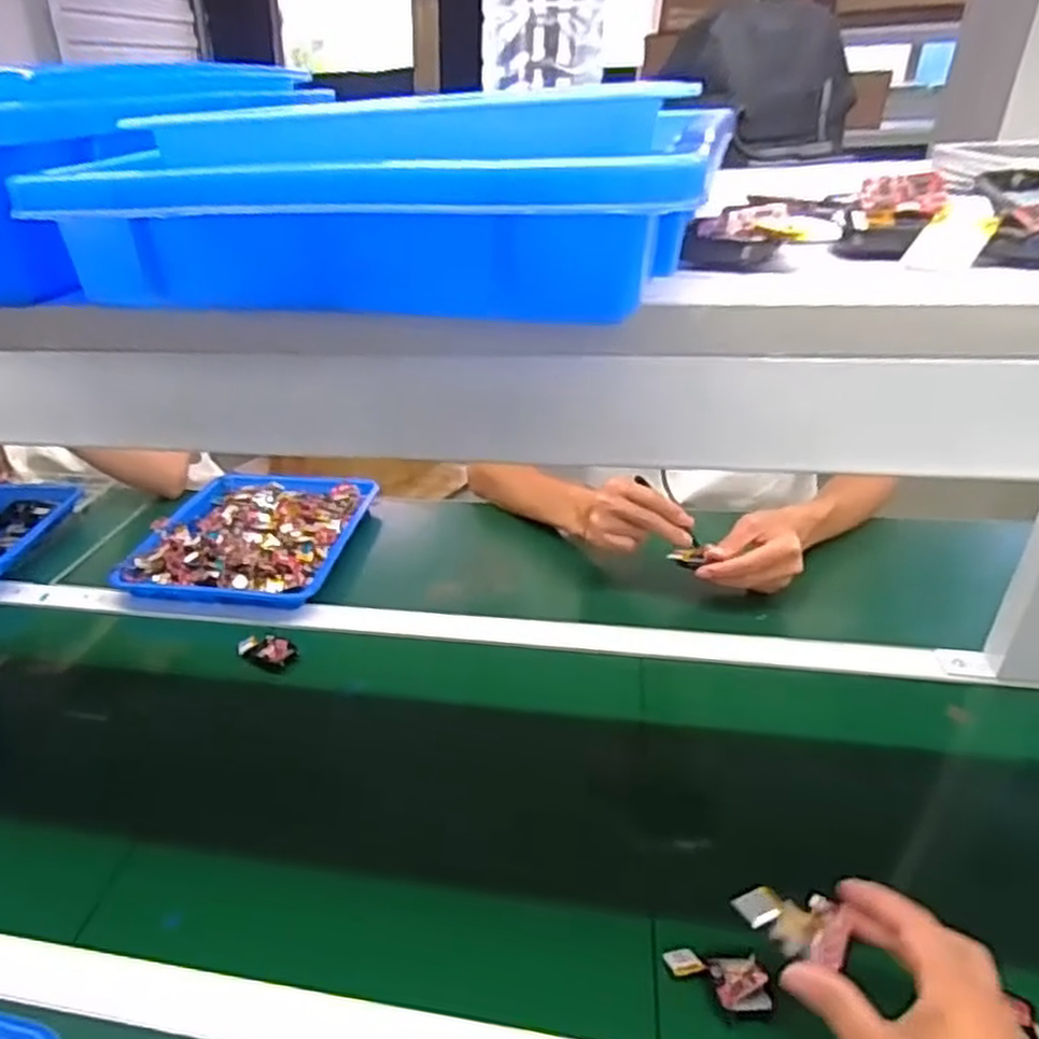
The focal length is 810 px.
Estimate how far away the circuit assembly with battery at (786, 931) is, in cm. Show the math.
Opposite edges: (731, 906), (851, 930)
Physical size ≈ 6.9 cm
Apparent size = √((851 - 731)² + (930 - 906)²) = 122 px
Depth = focal length · physical size / apparent size = 810 · 6.9 / 122 = 45.8 cm
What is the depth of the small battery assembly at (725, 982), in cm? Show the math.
Opposite edges: (665, 969), (772, 978)
Physical size ≈ 6.6 cm
Apparent size = √((772 - 665)² + (978 - 969)²) = 107 px
Depth = focal length · physical size / apparent size = 810 · 6.6 / 107 = 50.0 cm
